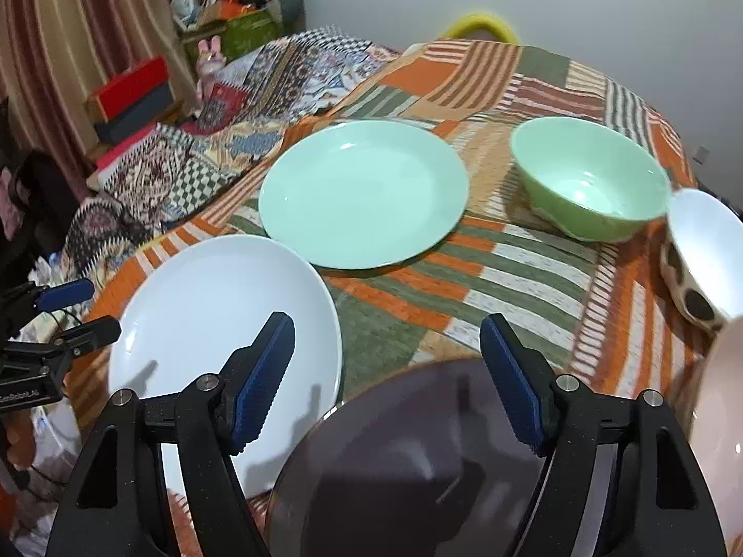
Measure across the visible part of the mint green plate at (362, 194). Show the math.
Actual span ≈ 18.0 cm
Edge pixels: (262, 220), (465, 169)
Apparent span = sqrt((465 - 262)^2 + (220 - 169)^2) = 209 px
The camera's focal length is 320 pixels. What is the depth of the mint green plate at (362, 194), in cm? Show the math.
Distance = focal length * actual span / apparent span = 320 * 18.0 / 209 = 27.6 cm
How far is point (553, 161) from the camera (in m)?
0.259
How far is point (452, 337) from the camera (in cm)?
17.5
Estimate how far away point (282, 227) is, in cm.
25.0
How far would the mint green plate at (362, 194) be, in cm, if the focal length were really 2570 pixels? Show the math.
Distance = focal length * actual span / apparent span = 2570 * 18.0 / 209 = 221.3 cm
